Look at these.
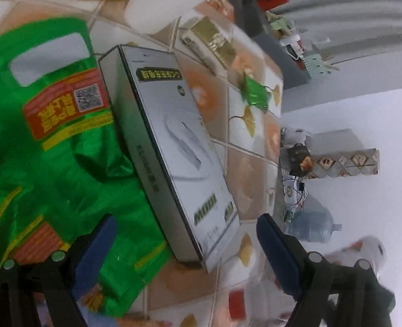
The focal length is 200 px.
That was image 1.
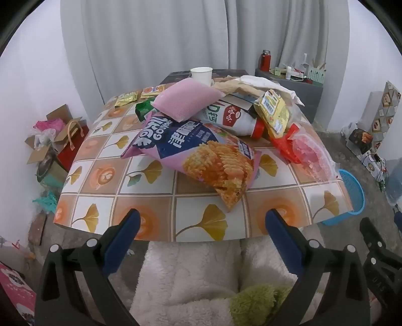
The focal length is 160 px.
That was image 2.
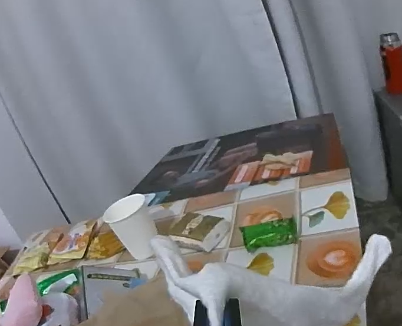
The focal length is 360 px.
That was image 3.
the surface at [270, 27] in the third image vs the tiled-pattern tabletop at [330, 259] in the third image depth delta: 599 millimetres
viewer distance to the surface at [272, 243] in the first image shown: 89 millimetres
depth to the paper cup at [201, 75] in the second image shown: 433 millimetres
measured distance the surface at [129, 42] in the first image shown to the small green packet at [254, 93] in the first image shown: 199 millimetres
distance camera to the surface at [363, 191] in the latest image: 1231 millimetres
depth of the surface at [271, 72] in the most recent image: 1064 millimetres
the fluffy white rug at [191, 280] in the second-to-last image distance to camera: 166 millimetres
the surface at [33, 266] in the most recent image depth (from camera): 657 millimetres
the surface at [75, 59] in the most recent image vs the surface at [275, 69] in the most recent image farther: The surface at [75, 59] in the most recent image
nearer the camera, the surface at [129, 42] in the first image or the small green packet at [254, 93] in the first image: The surface at [129, 42] in the first image
